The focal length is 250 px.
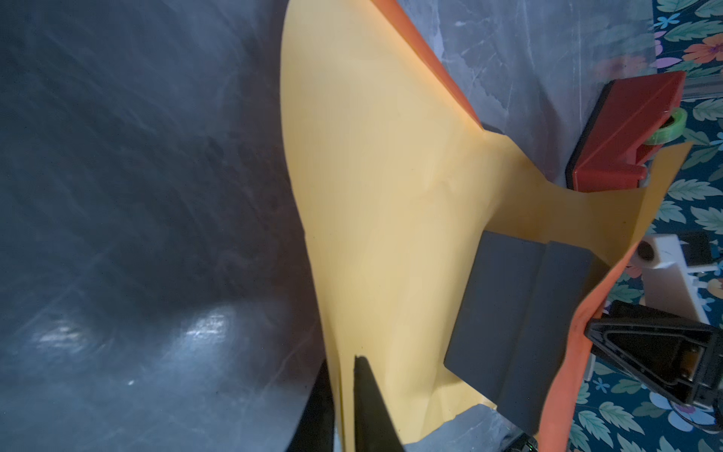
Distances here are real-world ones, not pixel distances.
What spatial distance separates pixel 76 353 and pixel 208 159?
0.077 metres

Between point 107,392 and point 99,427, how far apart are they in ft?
0.044

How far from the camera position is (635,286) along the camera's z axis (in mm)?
589

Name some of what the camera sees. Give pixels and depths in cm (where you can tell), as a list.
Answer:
- green tape roll [669, 133]
- dark-blue gift box [516, 320]: 19.4 cm

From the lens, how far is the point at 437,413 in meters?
0.245

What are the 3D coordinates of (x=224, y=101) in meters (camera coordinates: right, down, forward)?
(-0.048, -0.046, 0.098)

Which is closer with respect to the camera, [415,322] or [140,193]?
[140,193]

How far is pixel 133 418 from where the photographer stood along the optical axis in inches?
3.97

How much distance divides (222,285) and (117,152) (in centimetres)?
5.9

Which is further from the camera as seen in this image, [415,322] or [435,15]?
[415,322]

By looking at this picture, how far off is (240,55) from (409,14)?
96 mm

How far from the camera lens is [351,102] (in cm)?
11.8

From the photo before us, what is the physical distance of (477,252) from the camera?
21.8 cm

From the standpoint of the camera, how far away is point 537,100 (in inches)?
10.00

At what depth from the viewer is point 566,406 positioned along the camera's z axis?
0.646 feet

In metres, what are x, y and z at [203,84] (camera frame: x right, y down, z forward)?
(-0.053, -0.050, 0.093)

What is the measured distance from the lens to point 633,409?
0.567 metres

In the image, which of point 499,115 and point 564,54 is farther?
point 564,54
